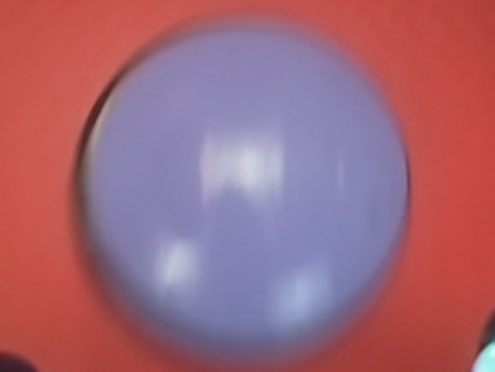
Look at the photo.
Operator: For a 5 centimetres opening, is the glossy lavender-domed purple button near (245,168) narrow enough?
Robot: No.
Operator: Estimate the camera's range to the glossy lavender-domed purple button near (245,168).
Robot: Roughly 12.5 centimetres.
